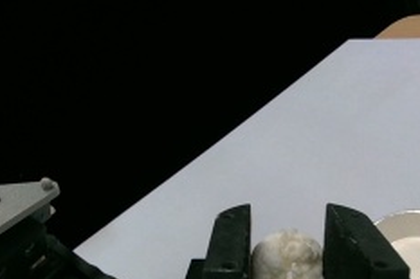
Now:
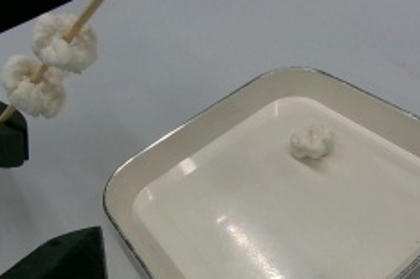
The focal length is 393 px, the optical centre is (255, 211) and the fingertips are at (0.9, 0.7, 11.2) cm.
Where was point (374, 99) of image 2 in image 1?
out of view
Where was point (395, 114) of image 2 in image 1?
out of view
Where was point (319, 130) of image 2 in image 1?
out of view
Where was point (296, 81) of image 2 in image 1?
[412, 223]
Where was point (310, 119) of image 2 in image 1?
out of view
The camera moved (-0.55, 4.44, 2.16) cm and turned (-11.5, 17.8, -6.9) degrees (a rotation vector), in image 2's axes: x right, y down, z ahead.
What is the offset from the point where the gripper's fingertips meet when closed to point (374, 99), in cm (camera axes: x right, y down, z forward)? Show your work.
Match in image 1: out of view, so can't triangulate
Depth by eye ≈ 21.2 cm
Right of the camera = (x − centre x) × depth / focal length = (374 − 255) × 21.2 / 393 = 6.4 cm
Down from the camera = (y − centre y) × depth / focal length = (99 − 211) × 21.2 / 393 = -6.0 cm
Offset = (right, down, depth) − fingertips = (6.4, -6.0, 21.2) − (0.9, 0.7, 11.2) = (5.5, -6.7, 10.0) cm
Between the fingers? no
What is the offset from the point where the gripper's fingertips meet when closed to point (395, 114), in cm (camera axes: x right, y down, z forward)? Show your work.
Match in image 1: out of view, so can't triangulate
Depth by eye ≈ 20.4 cm
Right of the camera = (x − centre x) × depth / focal length = (395 − 255) × 20.4 / 393 = 7.3 cm
Down from the camera = (y − centre y) × depth / focal length = (114 − 211) × 20.4 / 393 = -5.0 cm
Offset = (right, down, depth) − fingertips = (7.3, -5.0, 20.4) − (0.9, 0.7, 11.2) = (6.4, -5.7, 9.2) cm
Between the fingers? no
